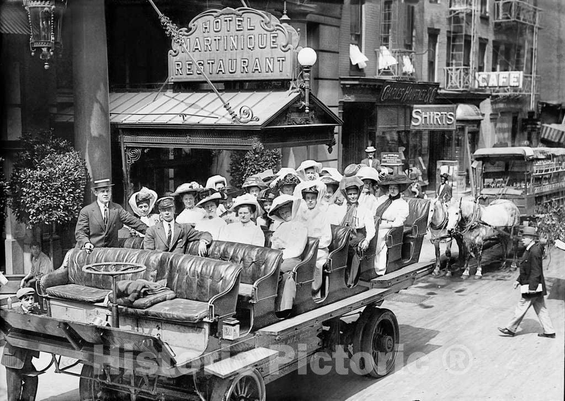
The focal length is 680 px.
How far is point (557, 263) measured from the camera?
574 inches

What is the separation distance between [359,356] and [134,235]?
11.5 ft

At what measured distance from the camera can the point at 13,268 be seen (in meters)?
12.0

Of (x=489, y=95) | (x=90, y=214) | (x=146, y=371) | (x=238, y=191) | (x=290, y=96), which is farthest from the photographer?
(x=489, y=95)

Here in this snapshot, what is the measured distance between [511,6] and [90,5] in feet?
45.1

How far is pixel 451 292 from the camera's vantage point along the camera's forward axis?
1338 cm

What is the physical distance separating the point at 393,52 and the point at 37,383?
18.3 m

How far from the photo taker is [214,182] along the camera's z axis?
11.0m

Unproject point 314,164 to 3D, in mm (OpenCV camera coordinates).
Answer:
(584, -659, 12305)

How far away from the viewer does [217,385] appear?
6191 mm

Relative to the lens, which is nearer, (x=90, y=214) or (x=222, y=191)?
(x=90, y=214)

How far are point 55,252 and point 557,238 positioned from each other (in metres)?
9.09

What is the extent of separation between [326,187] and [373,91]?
11815mm

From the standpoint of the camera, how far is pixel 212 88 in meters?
13.5

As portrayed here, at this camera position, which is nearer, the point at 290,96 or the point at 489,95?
the point at 290,96

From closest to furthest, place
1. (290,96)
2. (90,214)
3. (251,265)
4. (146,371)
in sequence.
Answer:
(146,371) < (251,265) < (90,214) < (290,96)

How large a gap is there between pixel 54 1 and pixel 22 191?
2945 millimetres

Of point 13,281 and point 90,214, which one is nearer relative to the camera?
point 90,214

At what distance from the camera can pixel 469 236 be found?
575 inches

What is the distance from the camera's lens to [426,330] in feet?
35.1

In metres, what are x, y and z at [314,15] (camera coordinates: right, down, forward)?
(0.91, -5.21, 19.14)

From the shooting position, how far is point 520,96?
80.7 feet

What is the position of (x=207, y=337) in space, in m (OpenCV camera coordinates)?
(-0.68, 1.24, 6.16)
